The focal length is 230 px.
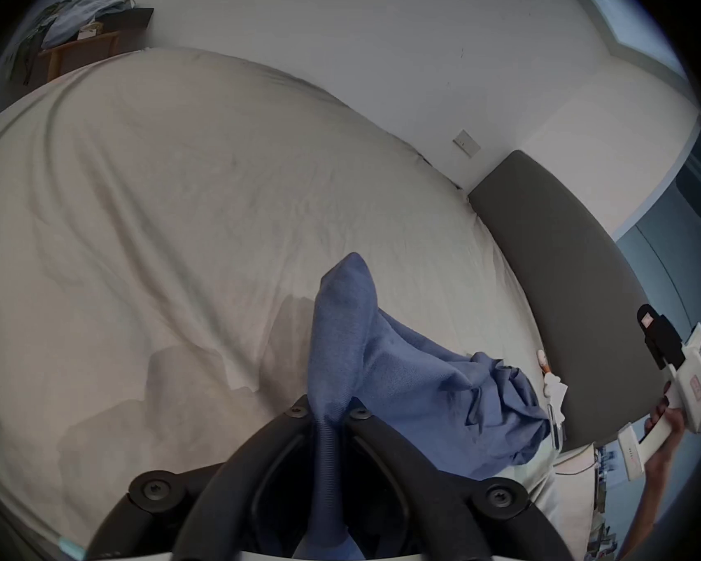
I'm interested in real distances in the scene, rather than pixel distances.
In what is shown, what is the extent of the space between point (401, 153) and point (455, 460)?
105.0cm

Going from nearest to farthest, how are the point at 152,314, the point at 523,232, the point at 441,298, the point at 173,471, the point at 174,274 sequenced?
the point at 173,471 → the point at 152,314 → the point at 174,274 → the point at 441,298 → the point at 523,232

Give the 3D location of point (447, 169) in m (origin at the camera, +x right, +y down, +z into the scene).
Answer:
(0.608, -0.692, 1.293)

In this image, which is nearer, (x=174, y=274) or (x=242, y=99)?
(x=174, y=274)

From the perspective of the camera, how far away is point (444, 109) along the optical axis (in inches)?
39.70

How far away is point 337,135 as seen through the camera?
0.55 meters

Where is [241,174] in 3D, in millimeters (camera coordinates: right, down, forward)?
(-132, -134, 251)

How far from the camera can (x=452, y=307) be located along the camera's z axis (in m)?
0.37

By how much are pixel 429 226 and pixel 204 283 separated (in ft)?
1.59

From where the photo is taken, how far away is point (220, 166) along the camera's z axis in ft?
0.78

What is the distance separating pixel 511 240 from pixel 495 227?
0.14m

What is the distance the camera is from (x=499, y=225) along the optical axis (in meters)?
1.09

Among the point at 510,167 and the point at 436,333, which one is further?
the point at 510,167

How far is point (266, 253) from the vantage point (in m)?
0.21

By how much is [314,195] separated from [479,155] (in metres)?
1.39

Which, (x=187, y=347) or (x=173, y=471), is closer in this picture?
(x=173, y=471)

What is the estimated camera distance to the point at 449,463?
0.17m

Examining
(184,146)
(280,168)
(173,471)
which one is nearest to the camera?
(173,471)

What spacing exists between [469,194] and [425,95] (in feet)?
2.24

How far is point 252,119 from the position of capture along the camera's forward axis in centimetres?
36.0

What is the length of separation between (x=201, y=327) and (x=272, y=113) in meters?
0.51

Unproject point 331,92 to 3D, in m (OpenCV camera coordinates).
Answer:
(-0.080, -0.971, 0.958)

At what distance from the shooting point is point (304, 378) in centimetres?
16.4
